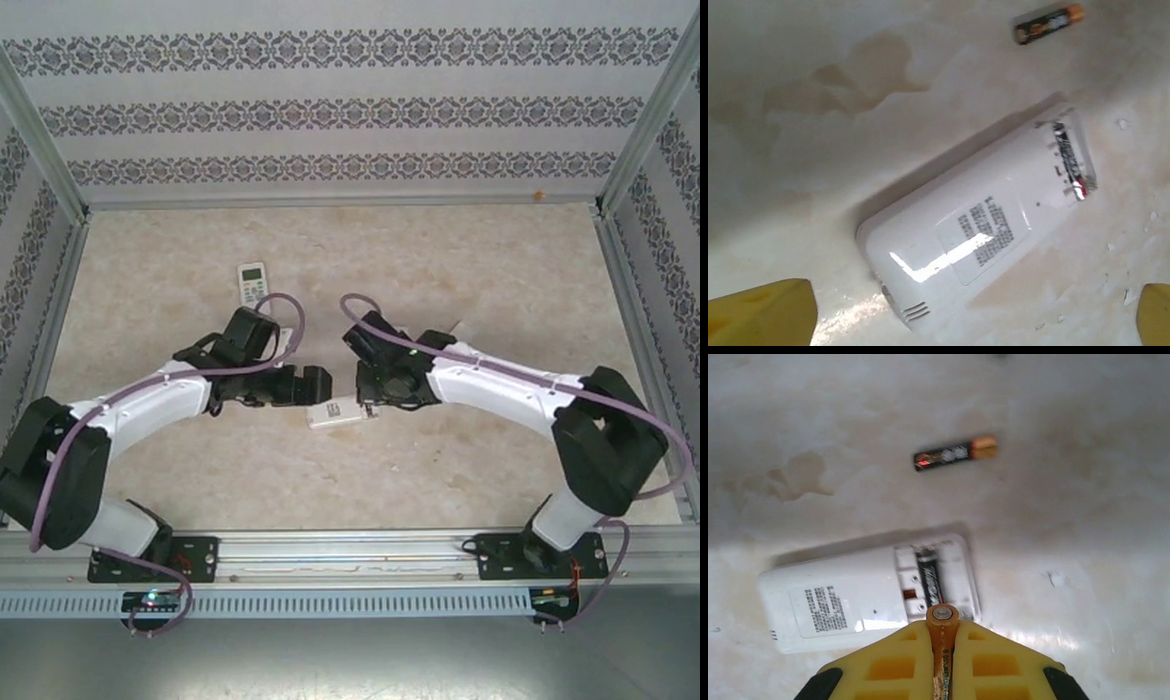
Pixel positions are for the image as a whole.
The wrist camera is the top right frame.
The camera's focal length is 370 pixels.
The end effector points straight at the brownish stain located at [862, 77] after shifting 4.5 cm to the left and 3.9 cm up.
Along the gripper's pointing direction, the brownish stain located at [862, 77] lies ahead of the fingertips by 7.6 cm.
Moving straight along its axis, the tool tip reaches the level of the white remote control located at [980, 227] after 6.0 cm.
